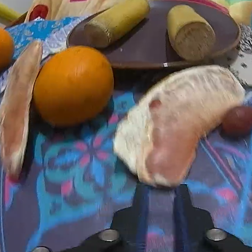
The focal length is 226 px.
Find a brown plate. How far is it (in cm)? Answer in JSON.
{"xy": [143, 42], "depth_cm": 22.9}
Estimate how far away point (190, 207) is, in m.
0.100
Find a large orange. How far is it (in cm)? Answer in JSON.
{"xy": [73, 86], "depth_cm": 13.2}
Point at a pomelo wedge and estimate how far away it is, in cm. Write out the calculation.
Pixel: (175, 126)
Edge pixels: (145, 95), (202, 138)
Apparent size = √((202 − 145)² + (138 − 95)²) = 71 px
Real size ≈ 4.6 cm
Depth = focal length × real size / apparent size = 226 × 4.6 / 71 = 14.6 cm
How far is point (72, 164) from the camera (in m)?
0.139
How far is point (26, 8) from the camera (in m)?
1.140
